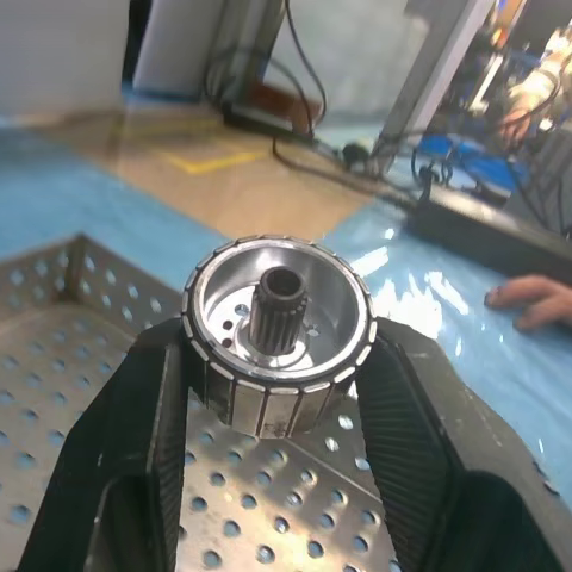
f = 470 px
Determine whether the metal roller is narrower than 2cm. Answer yes or no.
No.
